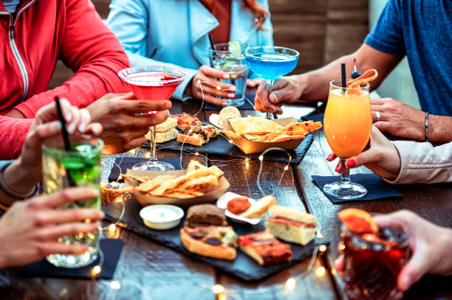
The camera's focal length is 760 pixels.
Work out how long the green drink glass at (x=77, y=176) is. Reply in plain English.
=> That's around 16.0cm.
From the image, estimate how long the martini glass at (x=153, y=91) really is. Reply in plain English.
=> Looks like 17.2cm.
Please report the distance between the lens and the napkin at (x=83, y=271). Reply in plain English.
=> That's 94.0cm.
